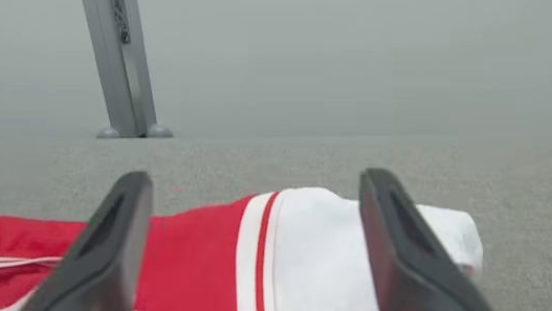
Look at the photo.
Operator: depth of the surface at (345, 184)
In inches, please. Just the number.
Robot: 14.8
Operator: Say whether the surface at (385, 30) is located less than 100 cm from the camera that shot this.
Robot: yes
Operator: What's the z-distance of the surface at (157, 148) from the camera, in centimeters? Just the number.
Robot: 44.6
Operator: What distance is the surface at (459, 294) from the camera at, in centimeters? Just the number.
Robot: 7.5
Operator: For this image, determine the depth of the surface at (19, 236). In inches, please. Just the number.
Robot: 10.5
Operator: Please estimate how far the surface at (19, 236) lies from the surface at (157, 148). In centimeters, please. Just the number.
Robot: 18.9
